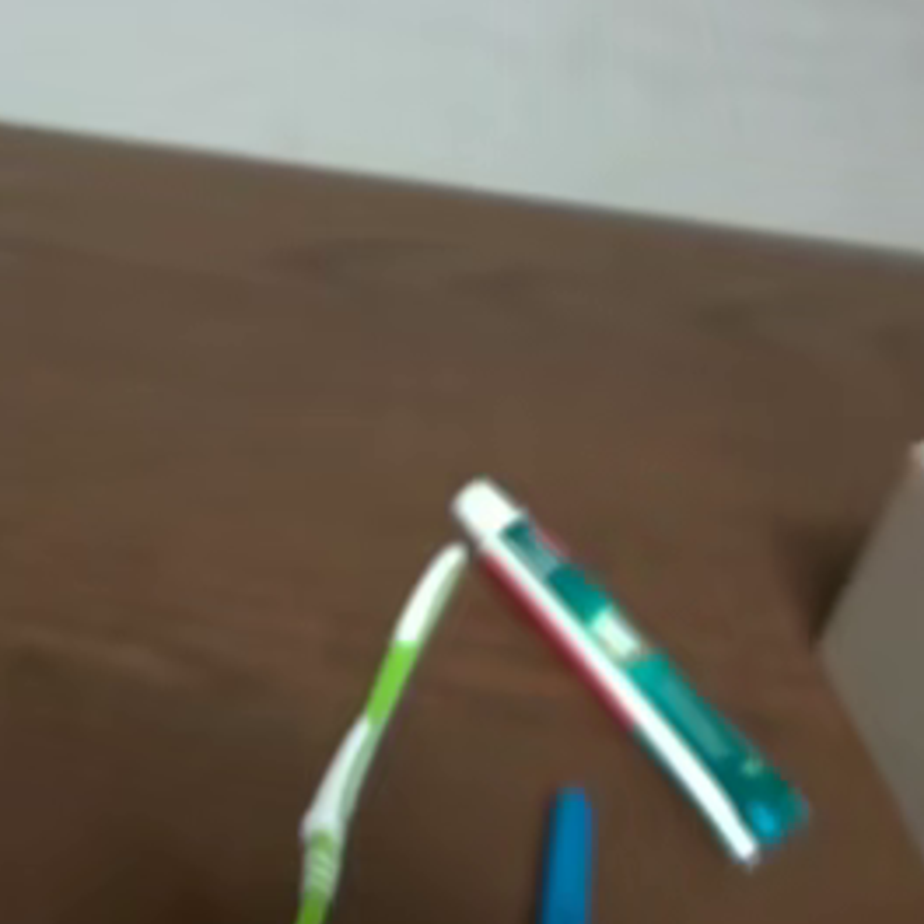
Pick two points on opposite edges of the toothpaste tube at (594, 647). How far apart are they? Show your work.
Physical size ≈ 14.3 cm
Endpoints: (456, 503), (778, 839)
Apparent size = √((778 - 456)² + (839 - 503)²) = 465 px
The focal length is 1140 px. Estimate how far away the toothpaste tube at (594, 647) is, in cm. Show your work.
Distance from the camera = focal length × physical size / apparent size = 1140 × 14.3 / 465 = 35.1 cm
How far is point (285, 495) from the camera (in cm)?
40.7
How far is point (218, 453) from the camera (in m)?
0.420
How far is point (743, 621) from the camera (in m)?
0.392
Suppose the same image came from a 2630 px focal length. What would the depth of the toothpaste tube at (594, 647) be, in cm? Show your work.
Distance from the camera = focal length × physical size / apparent size = 2630 × 14.3 / 465 = 80.9 cm
